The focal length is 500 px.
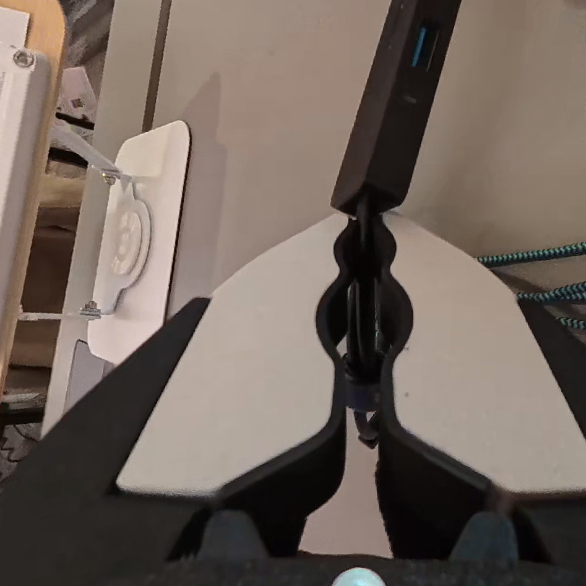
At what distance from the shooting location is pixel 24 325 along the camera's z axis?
5.278 ft

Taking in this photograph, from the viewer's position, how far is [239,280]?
0.10 meters

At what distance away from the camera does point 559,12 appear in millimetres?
188

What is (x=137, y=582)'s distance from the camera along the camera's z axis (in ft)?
0.18

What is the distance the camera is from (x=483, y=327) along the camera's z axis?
8.5 cm

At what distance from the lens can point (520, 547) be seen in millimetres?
59
